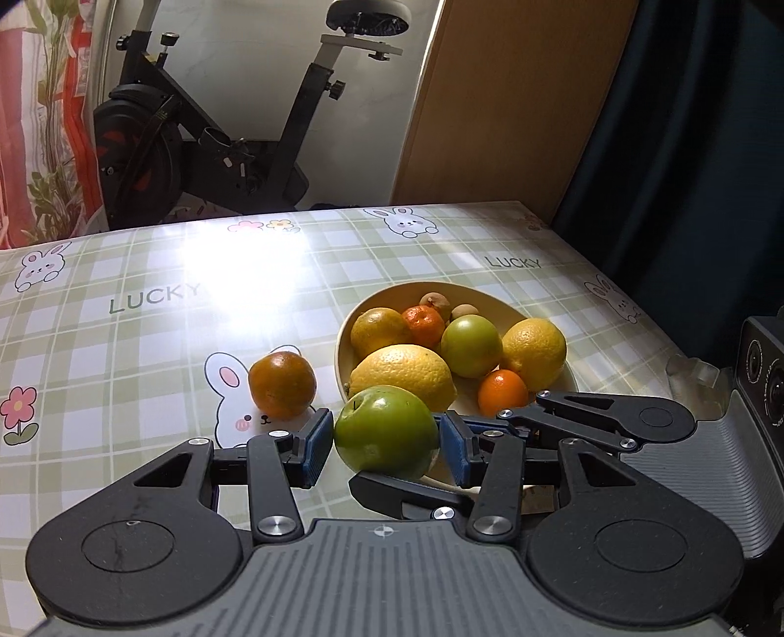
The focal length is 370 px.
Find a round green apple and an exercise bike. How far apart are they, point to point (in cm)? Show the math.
Round green apple: pixel (472, 350), depth ≈ 25.5 cm
Exercise bike: pixel (148, 164), depth ≈ 85.2 cm
Offset across the image ≈ 92.5 cm
Depth offset = 85.2 - 25.5 = 59.7 cm
Total distance = sqrt(offset across the image^2 + depth offset^2) = sqrt(92.5^2 + 59.7^2) = 110.1 cm
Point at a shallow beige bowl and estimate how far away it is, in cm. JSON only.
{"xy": [398, 297], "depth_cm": 30.7}
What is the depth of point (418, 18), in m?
0.823
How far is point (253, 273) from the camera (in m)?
0.325
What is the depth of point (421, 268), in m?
0.385
